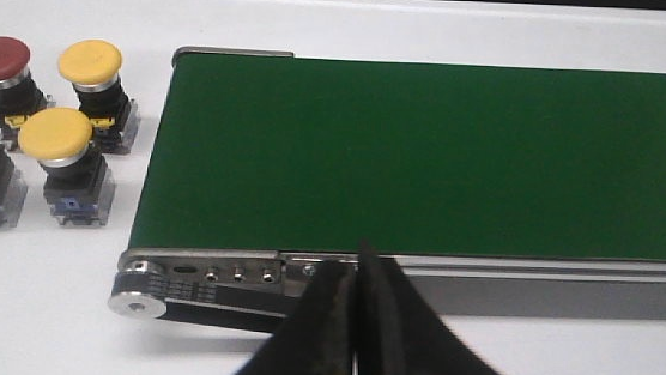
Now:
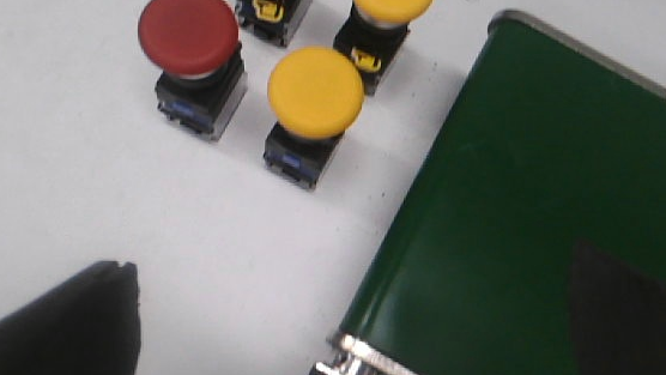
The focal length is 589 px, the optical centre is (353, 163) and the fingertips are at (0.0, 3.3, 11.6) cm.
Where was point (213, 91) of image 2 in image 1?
out of view
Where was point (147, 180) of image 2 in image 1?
out of view
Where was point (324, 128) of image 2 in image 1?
[70, 148]
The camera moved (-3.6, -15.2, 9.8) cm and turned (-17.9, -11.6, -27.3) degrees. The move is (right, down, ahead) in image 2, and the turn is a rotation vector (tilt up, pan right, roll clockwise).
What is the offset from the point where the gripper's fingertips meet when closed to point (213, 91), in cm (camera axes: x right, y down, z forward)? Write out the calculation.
Same point in image 1: out of view, so can't triangulate
Depth by eye ≈ 26.6 cm
Right of the camera = (x - centre x) * depth / focal length = (213 - 353) * 26.6 / 589 = -6.3 cm
Down from the camera = (y - centre y) * depth / focal length = (91 - 163) * 26.6 / 589 = -3.3 cm
Offset = (right, down, depth) - fingertips = (-6.3, -3.3, 26.6) - (0.0, 3.3, 11.6) = (-6.3, -6.6, 15.0) cm
Between the fingers? no
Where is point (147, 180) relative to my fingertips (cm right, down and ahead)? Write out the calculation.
Same point in image 1: out of view, so can't triangulate
Depth by eye ≈ 28.9 cm
Right of the camera = (x - centre x) * depth / focal length = (147 - 353) * 28.9 / 589 = -10.1 cm
Down from the camera = (y - centre y) * depth / focal length = (180 - 163) * 28.9 / 589 = 0.8 cm
Offset = (right, down, depth) - fingertips = (-10.1, 0.8, 28.9) - (0.0, 3.3, 11.6) = (-10.1, -2.5, 17.3) cm
Between the fingers? no
